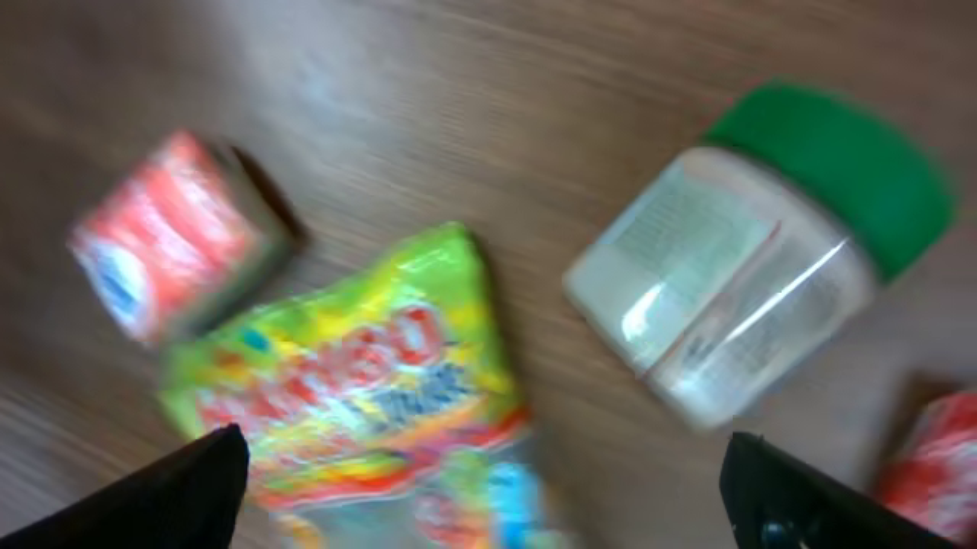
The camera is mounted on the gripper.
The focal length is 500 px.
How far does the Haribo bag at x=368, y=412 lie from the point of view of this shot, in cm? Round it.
18 cm, roughly.
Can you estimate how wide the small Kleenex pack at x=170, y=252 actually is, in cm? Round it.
8 cm
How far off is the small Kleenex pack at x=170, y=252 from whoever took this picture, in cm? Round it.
Roughly 19 cm from the viewpoint.
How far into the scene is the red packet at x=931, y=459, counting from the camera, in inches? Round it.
Around 7 in.
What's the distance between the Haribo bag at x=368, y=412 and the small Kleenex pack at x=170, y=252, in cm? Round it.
About 10 cm apart.
